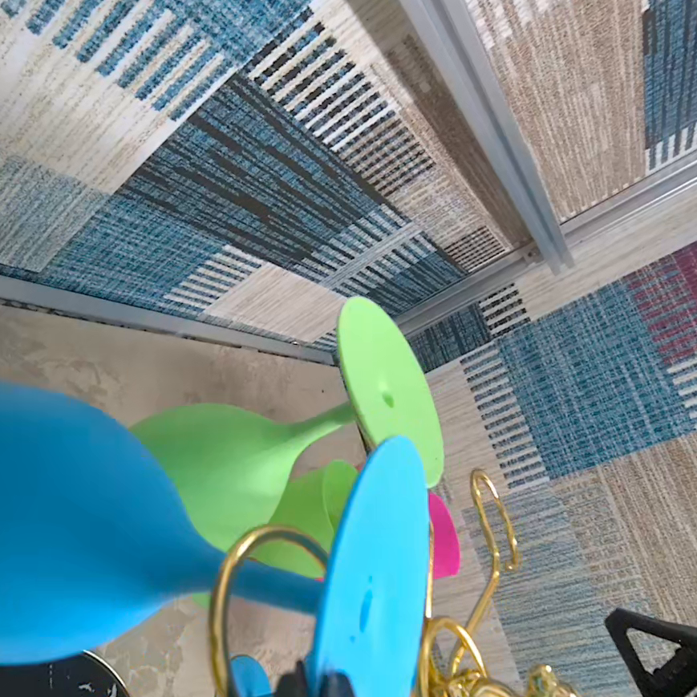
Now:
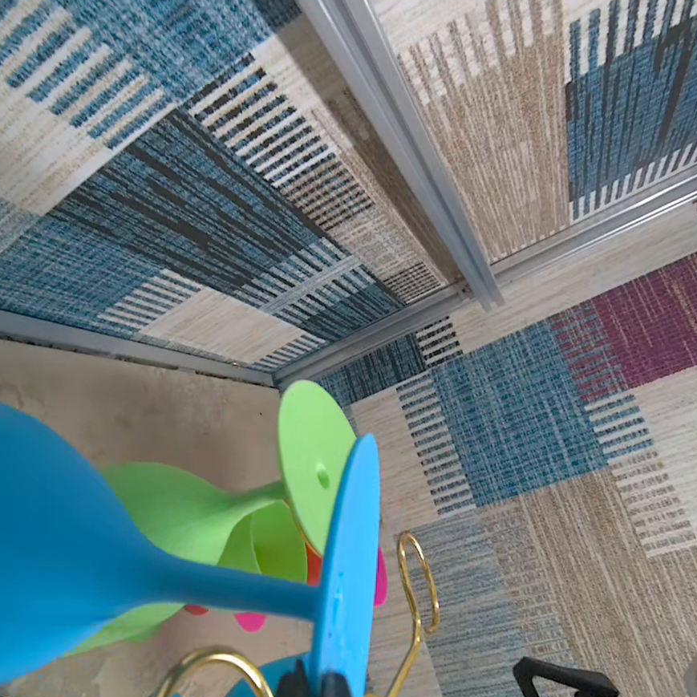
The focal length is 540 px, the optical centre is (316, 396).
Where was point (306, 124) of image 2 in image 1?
[365, 80]
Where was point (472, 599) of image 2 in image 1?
[548, 575]
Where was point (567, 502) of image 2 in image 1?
[650, 471]
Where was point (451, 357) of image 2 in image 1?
[518, 325]
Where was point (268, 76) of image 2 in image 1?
[327, 30]
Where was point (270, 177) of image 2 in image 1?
[329, 141]
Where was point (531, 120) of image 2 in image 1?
[604, 58]
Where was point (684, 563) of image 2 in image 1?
out of view
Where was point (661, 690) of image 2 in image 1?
out of view
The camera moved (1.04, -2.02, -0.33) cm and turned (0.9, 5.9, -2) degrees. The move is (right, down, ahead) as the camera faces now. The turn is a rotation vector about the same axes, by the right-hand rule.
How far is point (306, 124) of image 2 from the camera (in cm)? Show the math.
In image 1: (365, 80)
Lens distortion: small, but non-square pixels can throw off triangulation
Depth ≈ 43.0 cm
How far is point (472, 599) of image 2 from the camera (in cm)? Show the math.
In image 1: (548, 575)
Lens distortion: small, but non-square pixels can throw off triangulation
Depth ≈ 81.8 cm
